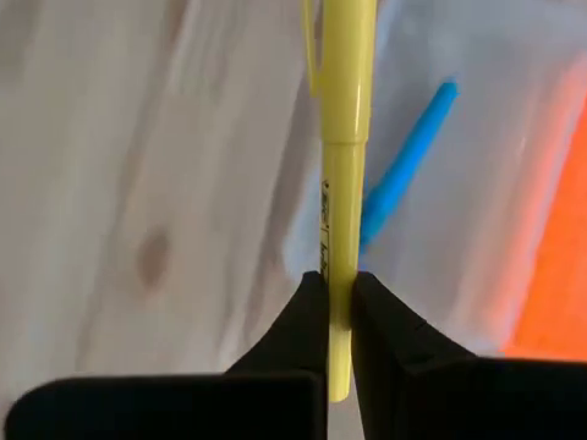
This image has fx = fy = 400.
How far from the camera would you say point (581, 341) is? Measure in millimetres.

250 mm

please estimate depth for point (76, 21)
Measure in millimetres.

266 mm

Please identify which of point (434, 21) and the yellow pen at (336, 147) is nearest the camera.

the yellow pen at (336, 147)

